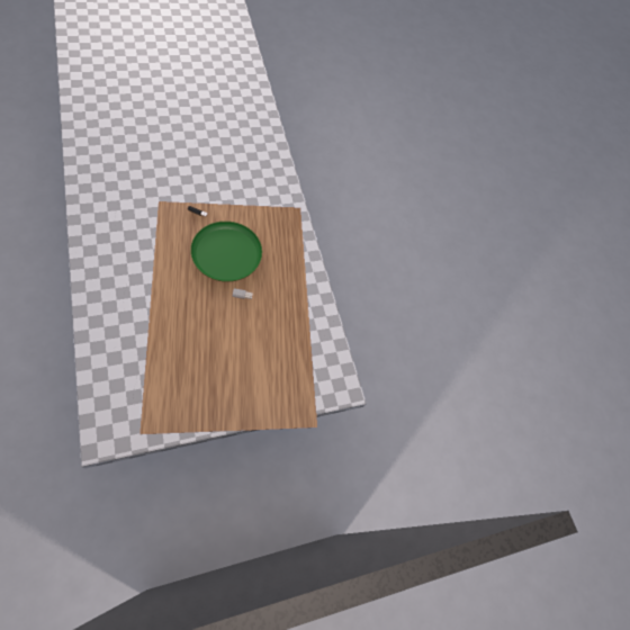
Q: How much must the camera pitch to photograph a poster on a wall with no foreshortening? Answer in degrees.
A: 63 deg
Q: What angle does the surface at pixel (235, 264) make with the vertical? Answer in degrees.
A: 90 deg
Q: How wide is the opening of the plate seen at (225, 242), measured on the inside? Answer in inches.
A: 5.9 inches
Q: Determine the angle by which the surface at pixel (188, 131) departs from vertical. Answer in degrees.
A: 90 deg
